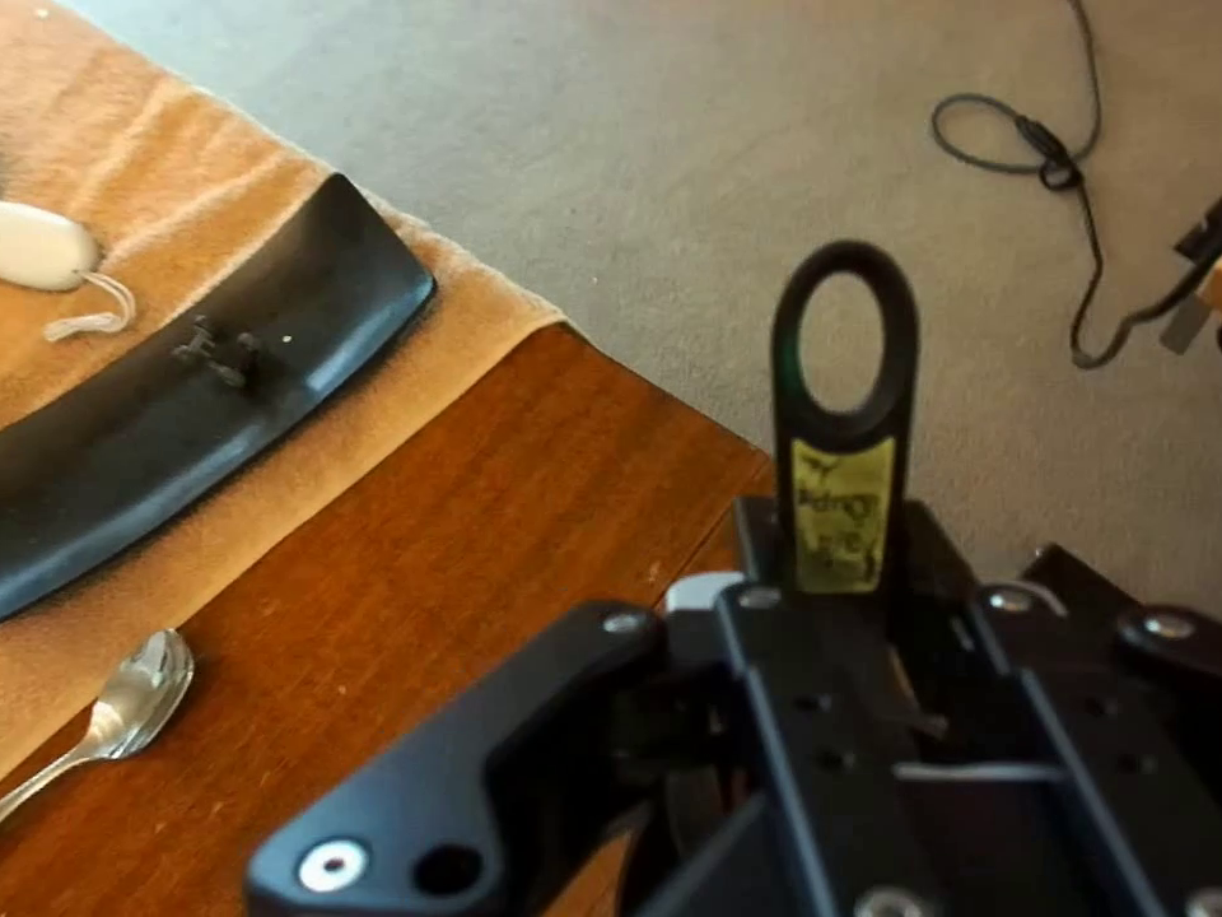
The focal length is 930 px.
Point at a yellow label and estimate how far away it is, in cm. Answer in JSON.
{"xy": [844, 482], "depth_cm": 14.7}
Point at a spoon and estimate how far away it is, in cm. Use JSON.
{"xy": [143, 692], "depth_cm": 39.3}
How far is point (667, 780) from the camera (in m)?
0.128
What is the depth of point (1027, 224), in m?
1.307
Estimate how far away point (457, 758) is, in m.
0.095
